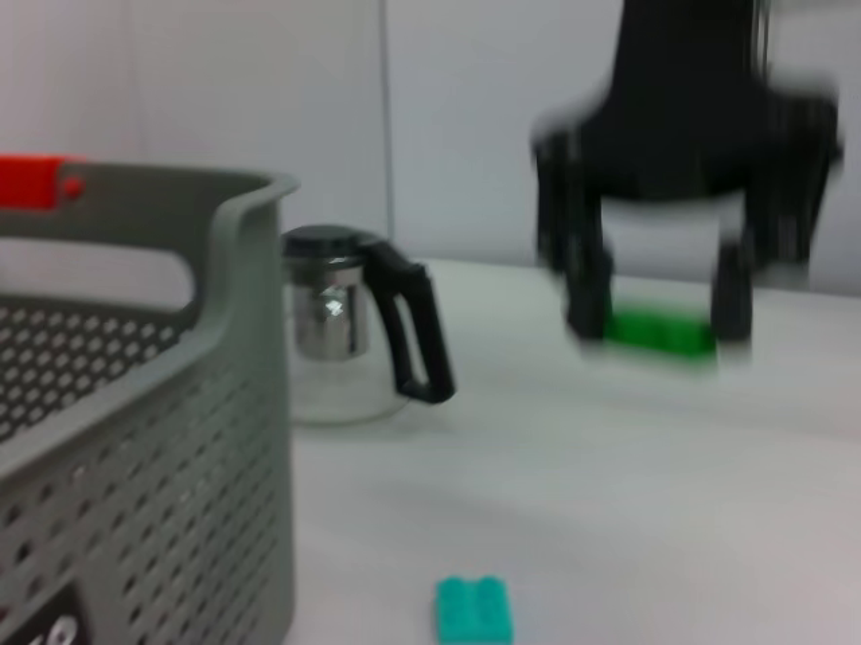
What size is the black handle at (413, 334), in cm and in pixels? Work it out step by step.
True size ≈ 10.6 cm
Endpoints: (387, 241), (433, 403)
Size in the image = √((433 − 387)² + (403 − 241)²) = 168 px
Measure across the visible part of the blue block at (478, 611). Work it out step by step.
True size ≈ 3.1 cm
Endpoints: (436, 611), (509, 611)
Size in the image = 509 − 436 = 73 px
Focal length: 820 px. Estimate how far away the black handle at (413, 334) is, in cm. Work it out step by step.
Depth = focal length × true size / size in the image = 820 × 10.6 / 168 = 51.7 cm
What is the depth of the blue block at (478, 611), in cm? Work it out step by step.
Depth = focal length × true size / size in the image = 820 × 3.1 / 73 = 34.8 cm
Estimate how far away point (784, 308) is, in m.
0.752
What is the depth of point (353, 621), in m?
0.356
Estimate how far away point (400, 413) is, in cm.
55.0
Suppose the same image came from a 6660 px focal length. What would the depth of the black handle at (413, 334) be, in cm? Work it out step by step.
Depth = focal length × true size / size in the image = 6660 × 10.6 / 168 = 420.2 cm
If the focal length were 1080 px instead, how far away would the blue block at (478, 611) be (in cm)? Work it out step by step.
Depth = focal length × true size / size in the image = 1080 × 3.1 / 73 = 45.9 cm
